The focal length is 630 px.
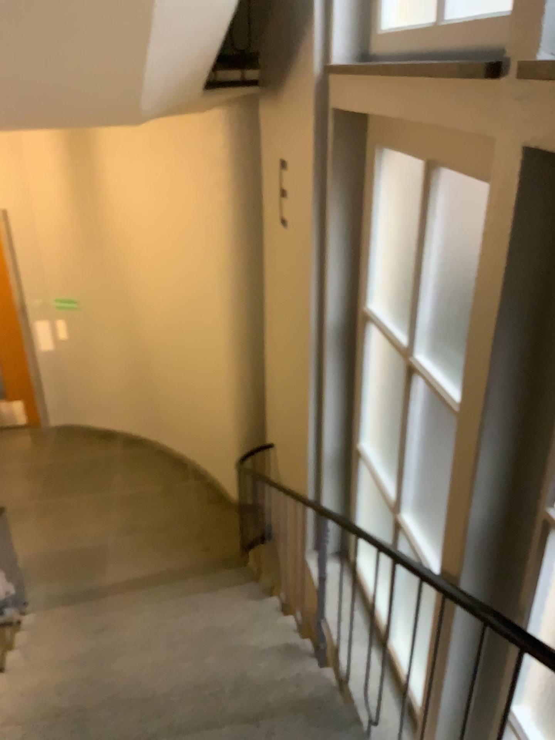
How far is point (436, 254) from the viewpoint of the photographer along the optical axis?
236 cm

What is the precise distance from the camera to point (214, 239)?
4.92 m

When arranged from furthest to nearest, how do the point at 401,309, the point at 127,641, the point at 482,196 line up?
the point at 127,641, the point at 401,309, the point at 482,196

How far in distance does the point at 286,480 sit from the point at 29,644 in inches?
77.0

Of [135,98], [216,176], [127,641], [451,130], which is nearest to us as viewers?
[451,130]

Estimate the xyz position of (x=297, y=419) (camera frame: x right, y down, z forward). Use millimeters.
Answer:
(147, 394, 4301)

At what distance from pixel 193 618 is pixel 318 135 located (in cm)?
283

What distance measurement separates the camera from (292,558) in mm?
3527

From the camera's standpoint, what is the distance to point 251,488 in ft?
15.9

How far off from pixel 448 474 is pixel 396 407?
85 centimetres

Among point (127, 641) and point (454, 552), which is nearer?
point (454, 552)

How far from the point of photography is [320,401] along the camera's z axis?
3.61m

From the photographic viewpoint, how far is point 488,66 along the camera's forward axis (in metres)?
1.50

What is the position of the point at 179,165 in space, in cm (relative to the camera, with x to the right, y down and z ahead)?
(-77, -156, 494)

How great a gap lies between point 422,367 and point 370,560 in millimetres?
818

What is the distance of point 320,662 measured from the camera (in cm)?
308

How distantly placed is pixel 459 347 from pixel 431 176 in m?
0.65

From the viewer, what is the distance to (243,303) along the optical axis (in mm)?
4883

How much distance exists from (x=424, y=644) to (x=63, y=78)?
2864mm

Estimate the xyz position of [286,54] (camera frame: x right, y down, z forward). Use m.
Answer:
(0.05, -1.70, 3.47)

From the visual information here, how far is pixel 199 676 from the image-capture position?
3037mm

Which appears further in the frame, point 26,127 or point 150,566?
point 150,566

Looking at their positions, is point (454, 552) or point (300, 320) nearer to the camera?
point (454, 552)
